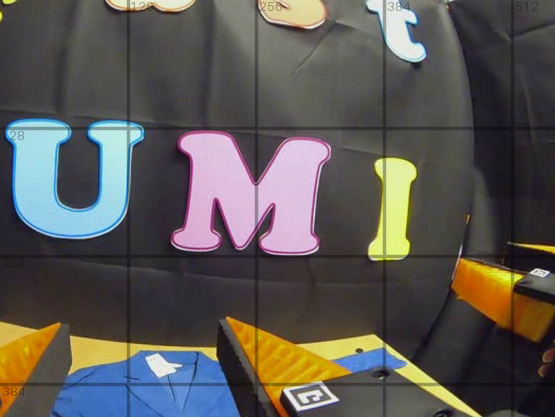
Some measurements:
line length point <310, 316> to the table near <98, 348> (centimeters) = 57.9
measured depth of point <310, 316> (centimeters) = 91.1
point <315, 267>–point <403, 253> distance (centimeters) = 29.6
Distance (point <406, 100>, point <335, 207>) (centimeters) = 41.6
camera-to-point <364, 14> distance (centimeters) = 83.0
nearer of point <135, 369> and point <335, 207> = point <135, 369>
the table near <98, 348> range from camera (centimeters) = 73.4
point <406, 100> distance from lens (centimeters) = 89.9
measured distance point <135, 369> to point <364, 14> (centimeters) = 122.7
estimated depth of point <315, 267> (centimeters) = 87.4
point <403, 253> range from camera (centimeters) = 96.1
